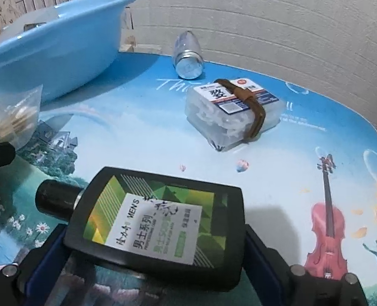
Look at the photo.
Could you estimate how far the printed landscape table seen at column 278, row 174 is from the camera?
The printed landscape table seen at column 278, row 174 sits about 15.4 centimetres away.
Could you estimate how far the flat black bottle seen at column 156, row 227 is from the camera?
The flat black bottle seen at column 156, row 227 sits about 9.4 centimetres away.
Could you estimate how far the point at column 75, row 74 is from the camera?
The point at column 75, row 74 sits about 19.1 centimetres away.
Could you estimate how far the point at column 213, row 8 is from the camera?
The point at column 213, row 8 sits about 56.4 centimetres away.
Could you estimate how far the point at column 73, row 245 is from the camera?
The point at column 73, row 245 sits about 8.3 centimetres away.
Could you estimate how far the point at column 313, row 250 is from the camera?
The point at column 313, row 250 sits about 11.5 centimetres away.
